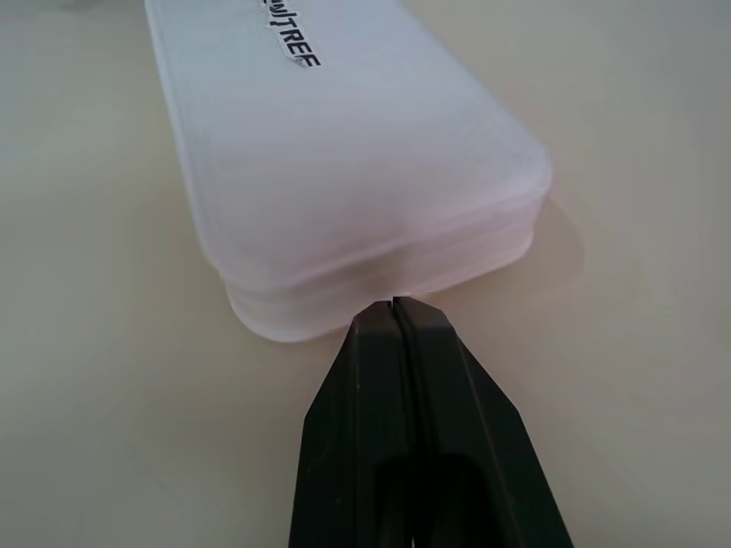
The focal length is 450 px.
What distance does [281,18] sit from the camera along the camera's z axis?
0.458ft

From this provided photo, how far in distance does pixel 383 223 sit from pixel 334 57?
64mm

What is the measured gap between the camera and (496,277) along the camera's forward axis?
122 mm

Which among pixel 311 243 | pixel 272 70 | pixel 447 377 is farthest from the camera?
pixel 272 70

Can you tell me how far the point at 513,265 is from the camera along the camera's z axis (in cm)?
12.4

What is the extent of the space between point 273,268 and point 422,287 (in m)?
0.038

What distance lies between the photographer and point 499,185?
0.100 meters

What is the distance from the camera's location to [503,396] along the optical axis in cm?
6.4

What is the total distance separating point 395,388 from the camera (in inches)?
2.51

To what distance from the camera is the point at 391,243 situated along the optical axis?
0.301 ft

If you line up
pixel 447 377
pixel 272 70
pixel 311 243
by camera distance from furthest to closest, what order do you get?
pixel 272 70, pixel 311 243, pixel 447 377

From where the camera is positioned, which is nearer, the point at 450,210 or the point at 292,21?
the point at 450,210

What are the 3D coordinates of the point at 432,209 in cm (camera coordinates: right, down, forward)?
(1.5, -1.3, 9.5)

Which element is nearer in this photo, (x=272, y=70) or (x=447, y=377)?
(x=447, y=377)

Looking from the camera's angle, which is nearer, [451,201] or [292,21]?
[451,201]

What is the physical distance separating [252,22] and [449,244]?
0.097m

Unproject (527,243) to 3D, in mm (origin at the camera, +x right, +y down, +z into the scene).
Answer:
(44, -8, 118)

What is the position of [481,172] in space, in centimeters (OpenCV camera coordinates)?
(2.8, -2.3, 10.2)

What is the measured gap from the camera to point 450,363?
66 millimetres

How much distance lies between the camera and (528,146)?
10.9 cm

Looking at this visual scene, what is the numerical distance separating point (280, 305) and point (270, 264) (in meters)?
0.010

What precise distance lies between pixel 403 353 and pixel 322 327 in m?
0.039
